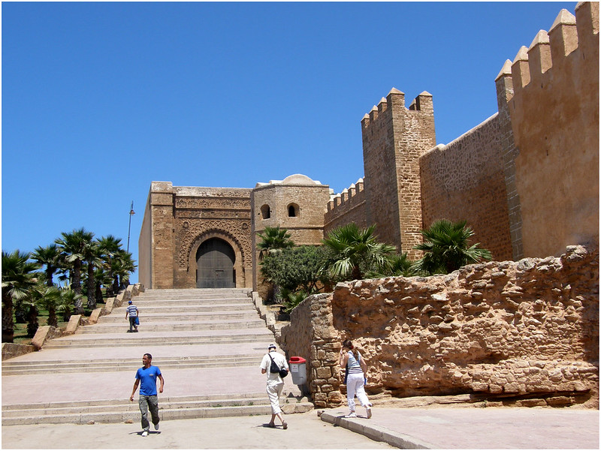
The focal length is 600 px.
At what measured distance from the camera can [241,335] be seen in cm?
1639

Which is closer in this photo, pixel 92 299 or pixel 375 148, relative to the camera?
pixel 375 148

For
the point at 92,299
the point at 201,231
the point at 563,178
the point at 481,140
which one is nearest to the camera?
the point at 563,178

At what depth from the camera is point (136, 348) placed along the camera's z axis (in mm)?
15227

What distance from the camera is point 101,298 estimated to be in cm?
3206

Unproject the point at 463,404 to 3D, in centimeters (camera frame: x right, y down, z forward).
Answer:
(236, 258, 865)

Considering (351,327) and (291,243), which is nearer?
(351,327)

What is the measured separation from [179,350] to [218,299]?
9.06 m

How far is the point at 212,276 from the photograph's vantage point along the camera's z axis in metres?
32.1

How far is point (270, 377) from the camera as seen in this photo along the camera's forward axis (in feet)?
26.6

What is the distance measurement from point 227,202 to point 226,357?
19871mm

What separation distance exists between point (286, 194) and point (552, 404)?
20.4 m

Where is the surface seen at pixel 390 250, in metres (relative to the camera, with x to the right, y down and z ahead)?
(2.40, 0.66, 16.03)

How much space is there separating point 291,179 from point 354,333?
20.1 metres

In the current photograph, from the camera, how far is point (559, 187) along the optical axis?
10031 mm

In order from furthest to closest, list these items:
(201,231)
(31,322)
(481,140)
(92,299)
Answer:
(201,231)
(92,299)
(31,322)
(481,140)

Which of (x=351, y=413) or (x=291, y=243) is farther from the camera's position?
(x=291, y=243)

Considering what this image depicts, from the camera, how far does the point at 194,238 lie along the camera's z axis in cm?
3169

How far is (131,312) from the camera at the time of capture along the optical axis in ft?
56.9

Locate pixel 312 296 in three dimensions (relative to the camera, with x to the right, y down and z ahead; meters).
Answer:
(0.19, 1.11, 9.39)

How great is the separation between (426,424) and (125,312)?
16.4 meters

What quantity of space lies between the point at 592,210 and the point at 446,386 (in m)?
3.47

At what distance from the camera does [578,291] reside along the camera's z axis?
8.94m
